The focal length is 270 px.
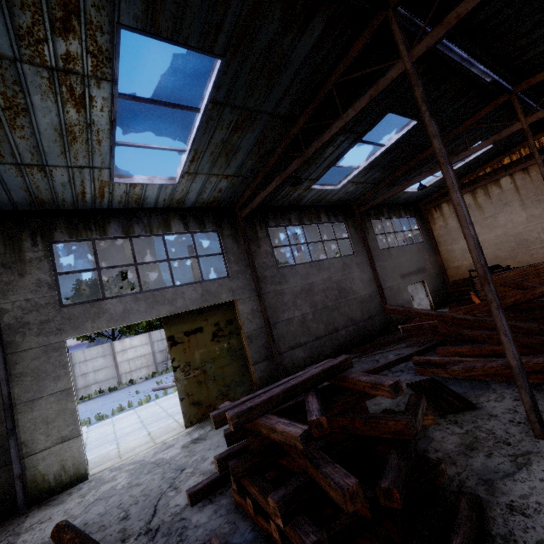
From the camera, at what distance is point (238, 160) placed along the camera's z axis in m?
9.04

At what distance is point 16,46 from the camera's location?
4426mm

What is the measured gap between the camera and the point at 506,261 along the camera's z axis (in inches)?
685

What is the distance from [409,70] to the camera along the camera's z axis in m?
5.37

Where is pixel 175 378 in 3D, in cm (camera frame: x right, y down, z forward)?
(-332, 367, 937)

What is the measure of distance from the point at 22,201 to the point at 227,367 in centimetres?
826

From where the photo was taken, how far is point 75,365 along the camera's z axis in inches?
832

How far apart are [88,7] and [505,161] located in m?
21.4

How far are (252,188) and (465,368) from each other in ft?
29.7

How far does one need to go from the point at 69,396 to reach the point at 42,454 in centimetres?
140

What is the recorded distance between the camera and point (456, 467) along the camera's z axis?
176 inches

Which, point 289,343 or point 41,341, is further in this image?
point 289,343

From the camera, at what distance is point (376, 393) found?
14.6 feet

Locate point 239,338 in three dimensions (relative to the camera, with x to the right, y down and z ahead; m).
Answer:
(-1.32, 2.68, 10.94)

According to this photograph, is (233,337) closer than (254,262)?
Yes

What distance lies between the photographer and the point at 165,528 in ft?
15.9

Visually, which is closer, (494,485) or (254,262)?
(494,485)

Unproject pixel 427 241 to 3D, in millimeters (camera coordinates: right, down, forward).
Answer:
(11602, -2257, 20344)

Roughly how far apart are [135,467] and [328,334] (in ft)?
29.4

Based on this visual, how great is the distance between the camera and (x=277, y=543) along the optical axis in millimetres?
3896

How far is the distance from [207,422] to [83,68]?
996cm

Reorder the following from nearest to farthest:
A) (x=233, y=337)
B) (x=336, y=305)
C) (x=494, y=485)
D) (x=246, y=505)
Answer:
(x=494, y=485)
(x=246, y=505)
(x=233, y=337)
(x=336, y=305)

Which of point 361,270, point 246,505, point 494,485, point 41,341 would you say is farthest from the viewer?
point 361,270
